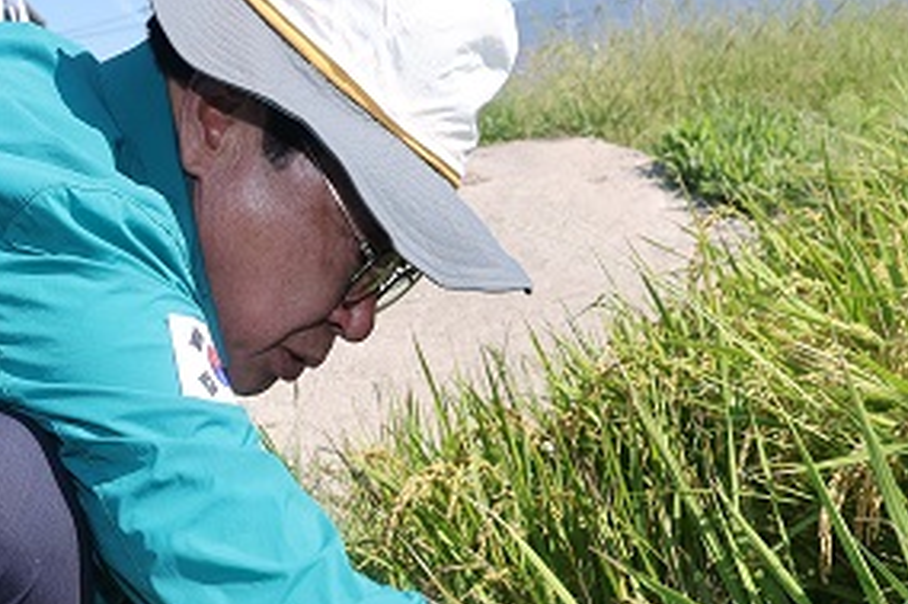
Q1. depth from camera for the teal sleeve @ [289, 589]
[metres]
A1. 1.361 m.

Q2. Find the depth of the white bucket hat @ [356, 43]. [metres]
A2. 1.483 m.

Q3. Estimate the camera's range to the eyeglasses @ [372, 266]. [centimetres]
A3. 153.4 cm.

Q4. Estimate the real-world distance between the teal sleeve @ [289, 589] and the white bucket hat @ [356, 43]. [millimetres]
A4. 334 mm.

